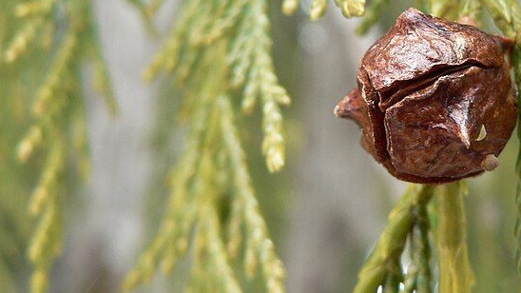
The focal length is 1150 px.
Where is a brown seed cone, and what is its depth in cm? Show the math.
Position in the image: (434, 100)
Endpoints: (363, 144), (511, 45)
Size in the image = sqrt((511 - 363)^2 + (144 - 45)^2) = 178 px
True size: about 1.1 cm
Depth = focal length * true size / size in the image = 1150 * 1.1 / 178 = 7.1 cm
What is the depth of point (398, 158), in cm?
7.1
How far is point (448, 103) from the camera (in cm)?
7.0
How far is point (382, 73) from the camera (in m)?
0.07
